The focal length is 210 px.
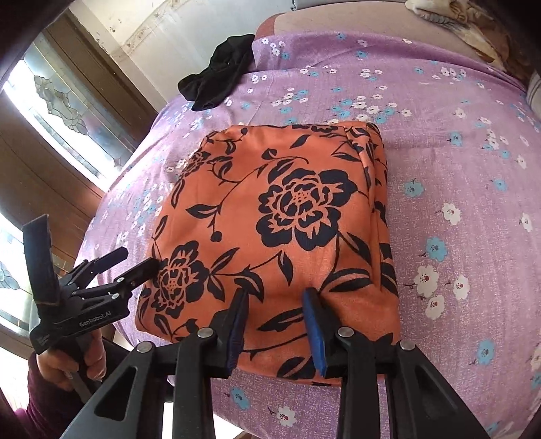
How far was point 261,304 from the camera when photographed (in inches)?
4.80

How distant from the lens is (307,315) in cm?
9.6

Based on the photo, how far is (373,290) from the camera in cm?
10.4

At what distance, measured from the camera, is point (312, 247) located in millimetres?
127

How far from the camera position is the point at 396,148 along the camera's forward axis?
7.95 inches

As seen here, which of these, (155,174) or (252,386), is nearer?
(252,386)

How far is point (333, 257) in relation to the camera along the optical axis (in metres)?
0.118

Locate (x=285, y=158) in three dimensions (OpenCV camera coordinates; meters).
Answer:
(0.010, -0.072, 0.177)

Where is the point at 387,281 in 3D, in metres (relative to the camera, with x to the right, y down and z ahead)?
(0.068, 0.026, 0.110)

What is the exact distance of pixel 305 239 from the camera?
0.131 m

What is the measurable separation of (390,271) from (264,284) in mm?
80

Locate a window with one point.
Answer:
(61, 101)

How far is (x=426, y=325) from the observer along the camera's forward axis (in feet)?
0.371

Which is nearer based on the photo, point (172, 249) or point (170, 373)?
point (170, 373)

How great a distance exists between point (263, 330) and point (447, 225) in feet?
0.589

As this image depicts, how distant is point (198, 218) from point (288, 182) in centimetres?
8.5

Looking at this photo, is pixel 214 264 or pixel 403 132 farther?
pixel 403 132

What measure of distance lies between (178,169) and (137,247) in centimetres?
17.4
